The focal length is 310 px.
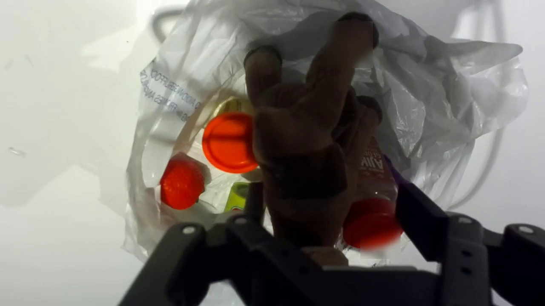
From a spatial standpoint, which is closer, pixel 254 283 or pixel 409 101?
pixel 254 283

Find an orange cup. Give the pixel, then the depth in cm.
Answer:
(230,142), 22.8 cm

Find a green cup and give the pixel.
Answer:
(237, 196)

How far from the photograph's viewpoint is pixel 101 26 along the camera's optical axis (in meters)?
0.243

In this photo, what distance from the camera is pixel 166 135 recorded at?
24.5cm

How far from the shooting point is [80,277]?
38.1cm

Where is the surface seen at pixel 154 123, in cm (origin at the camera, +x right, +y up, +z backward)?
(-9.0, 2.4, -23.8)

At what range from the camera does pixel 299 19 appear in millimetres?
226

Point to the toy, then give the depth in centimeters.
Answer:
(298, 131), 14.8 centimeters

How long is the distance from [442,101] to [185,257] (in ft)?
0.789

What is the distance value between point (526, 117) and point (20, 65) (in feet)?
1.499

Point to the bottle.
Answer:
[377,178]

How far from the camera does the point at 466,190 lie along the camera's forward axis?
1.153 feet

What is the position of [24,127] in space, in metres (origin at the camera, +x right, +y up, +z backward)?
(-0.221, 0.025, -0.278)

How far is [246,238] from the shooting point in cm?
10.9

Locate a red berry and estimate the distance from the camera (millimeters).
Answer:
[182,182], 272 millimeters

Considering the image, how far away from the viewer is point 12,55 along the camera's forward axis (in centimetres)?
24.7

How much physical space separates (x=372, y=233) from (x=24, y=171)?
32.0 cm

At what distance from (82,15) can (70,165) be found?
5.60 inches

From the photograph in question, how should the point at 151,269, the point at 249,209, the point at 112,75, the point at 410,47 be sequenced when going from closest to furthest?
1. the point at 151,269
2. the point at 249,209
3. the point at 410,47
4. the point at 112,75

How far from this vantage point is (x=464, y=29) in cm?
26.1

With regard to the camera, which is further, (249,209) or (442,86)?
(442,86)
